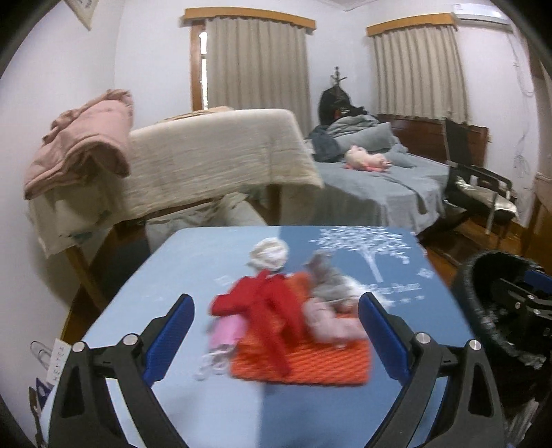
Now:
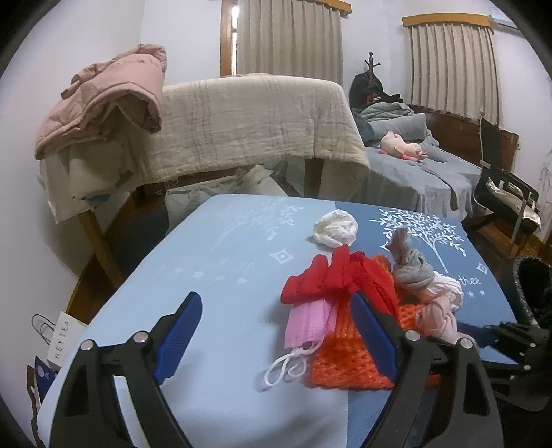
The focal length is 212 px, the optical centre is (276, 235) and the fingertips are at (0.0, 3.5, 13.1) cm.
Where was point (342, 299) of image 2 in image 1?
[247, 312]
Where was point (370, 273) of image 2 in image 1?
[275, 292]
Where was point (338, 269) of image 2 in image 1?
[250, 290]
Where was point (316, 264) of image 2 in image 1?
[239, 285]
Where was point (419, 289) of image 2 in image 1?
[335, 303]
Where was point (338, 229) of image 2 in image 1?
[268, 254]
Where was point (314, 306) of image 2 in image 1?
[233, 318]
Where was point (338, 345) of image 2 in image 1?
[247, 349]
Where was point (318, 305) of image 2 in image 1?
[236, 318]
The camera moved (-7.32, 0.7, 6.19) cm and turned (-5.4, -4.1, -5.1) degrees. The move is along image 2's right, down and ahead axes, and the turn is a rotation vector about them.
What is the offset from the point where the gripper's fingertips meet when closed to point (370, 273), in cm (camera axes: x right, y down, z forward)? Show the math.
Match in image 1: (275, 292)
Lens distortion: too large to triangulate
Depth by eye ≈ 16.3 cm
Right of the camera ≈ 7.8 cm
Down from the camera ≈ 3.2 cm
From the fingertips = (right, down, depth) - fingertips = (7.8, 3.2, 16.3) - (0.0, 3.5, 13.1) = (7.8, -0.3, 3.2) cm
Would closing now pinch that exact spot? no
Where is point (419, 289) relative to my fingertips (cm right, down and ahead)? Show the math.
Match in image 1: (335, 303)
Lens distortion: too large to triangulate
Depth by eye ≈ 17.8 cm
Right of the camera ≈ 14.9 cm
Down from the camera ≈ 5.7 cm
From the fingertips = (right, down, depth) - fingertips = (14.9, 5.7, 17.8) - (0.0, 3.5, 13.1) = (14.9, 2.2, 4.7) cm
Would closing now pinch that exact spot? no
